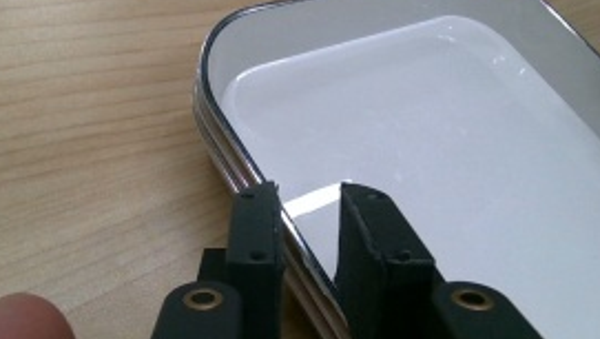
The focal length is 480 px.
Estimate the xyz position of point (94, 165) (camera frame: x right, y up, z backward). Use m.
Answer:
(-0.059, 0.001, -0.134)

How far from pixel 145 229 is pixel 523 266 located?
122mm

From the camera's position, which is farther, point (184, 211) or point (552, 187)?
point (552, 187)

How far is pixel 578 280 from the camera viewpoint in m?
0.166

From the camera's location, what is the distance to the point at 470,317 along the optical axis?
65 mm

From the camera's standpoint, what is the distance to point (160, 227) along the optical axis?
0.429ft

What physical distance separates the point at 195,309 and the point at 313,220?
82 millimetres

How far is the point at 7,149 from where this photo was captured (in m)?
0.127

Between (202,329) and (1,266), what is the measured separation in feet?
0.263

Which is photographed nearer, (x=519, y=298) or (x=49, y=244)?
(x=49, y=244)

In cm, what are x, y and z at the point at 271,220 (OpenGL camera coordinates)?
(-0.5, -0.9, -8.2)

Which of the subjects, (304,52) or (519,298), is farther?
(304,52)

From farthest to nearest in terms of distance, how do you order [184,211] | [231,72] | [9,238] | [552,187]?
[552,187] → [231,72] → [184,211] → [9,238]

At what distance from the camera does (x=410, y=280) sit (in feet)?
0.236

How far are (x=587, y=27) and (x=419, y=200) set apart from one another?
180 millimetres

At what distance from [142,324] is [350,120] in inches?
3.83

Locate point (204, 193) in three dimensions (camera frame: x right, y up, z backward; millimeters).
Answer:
(-28, -7, -141)

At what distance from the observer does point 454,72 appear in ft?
0.653

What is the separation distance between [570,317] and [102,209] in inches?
5.73

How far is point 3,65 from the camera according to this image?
14.1cm

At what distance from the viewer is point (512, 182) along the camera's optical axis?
180 mm

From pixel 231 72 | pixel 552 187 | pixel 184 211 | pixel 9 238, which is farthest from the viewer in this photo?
pixel 552 187

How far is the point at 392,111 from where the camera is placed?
0.179 meters
